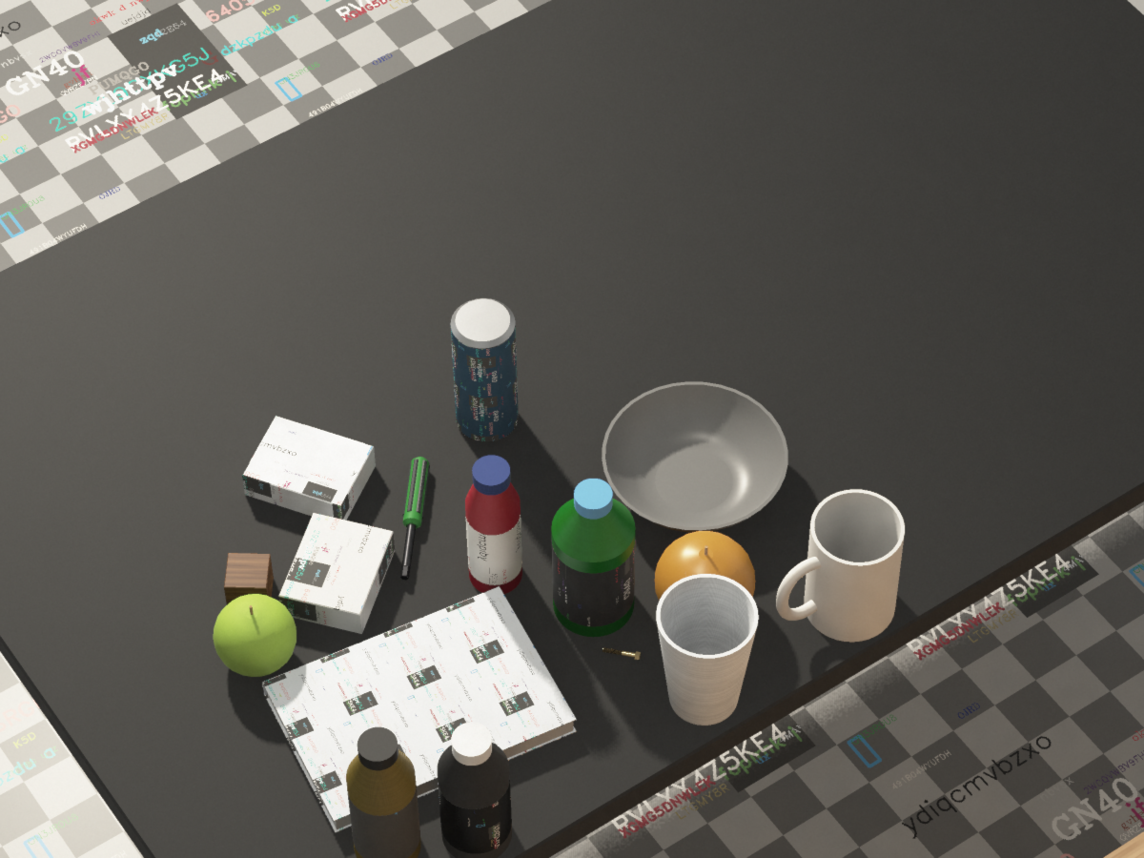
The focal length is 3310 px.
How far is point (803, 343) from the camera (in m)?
2.86
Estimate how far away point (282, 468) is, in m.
2.75
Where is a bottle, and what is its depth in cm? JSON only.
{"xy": [474, 794], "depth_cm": 247.4}
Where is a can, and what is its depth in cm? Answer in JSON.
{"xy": [484, 369], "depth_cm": 271.6}
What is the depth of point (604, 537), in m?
2.59
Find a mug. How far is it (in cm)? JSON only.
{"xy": [848, 567], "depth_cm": 259.2}
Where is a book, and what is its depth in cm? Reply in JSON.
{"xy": [419, 696], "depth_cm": 262.2}
